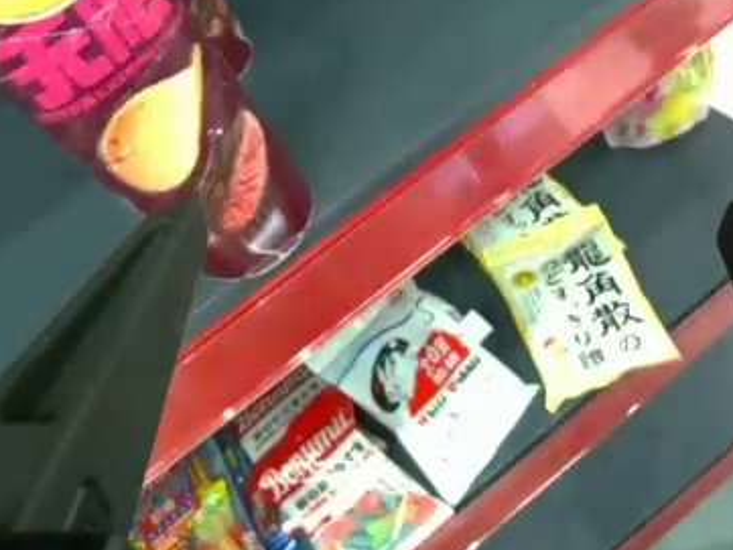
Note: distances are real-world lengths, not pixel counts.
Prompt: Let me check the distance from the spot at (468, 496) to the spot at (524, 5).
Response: 450 mm

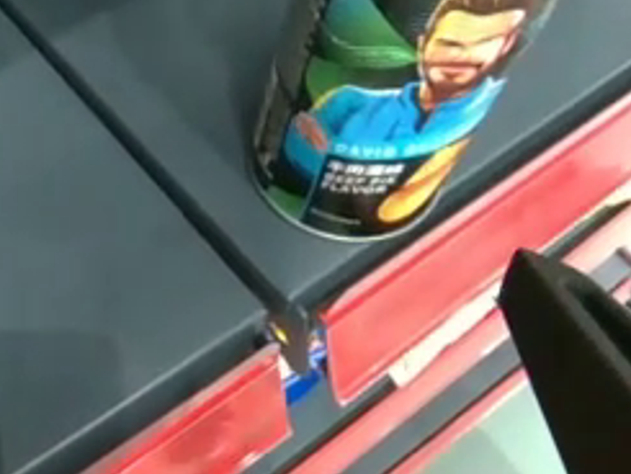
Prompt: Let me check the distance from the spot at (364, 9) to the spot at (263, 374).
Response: 114 mm

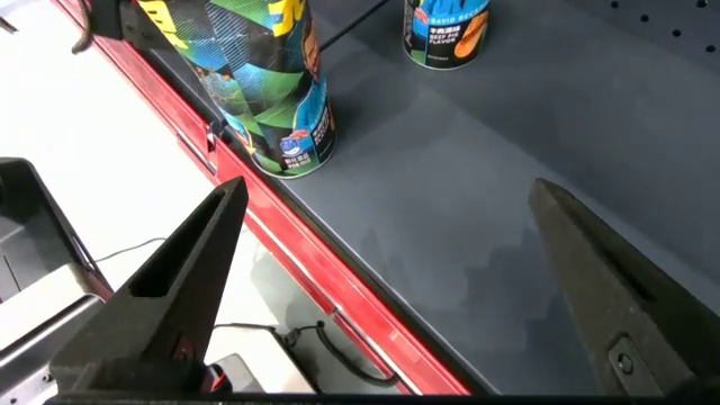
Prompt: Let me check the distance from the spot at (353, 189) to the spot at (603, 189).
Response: 163 mm

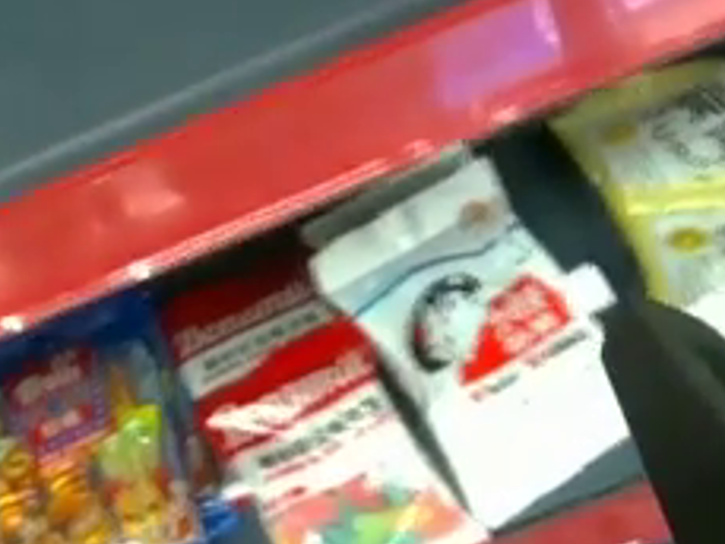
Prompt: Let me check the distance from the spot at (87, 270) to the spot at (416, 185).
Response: 447 mm

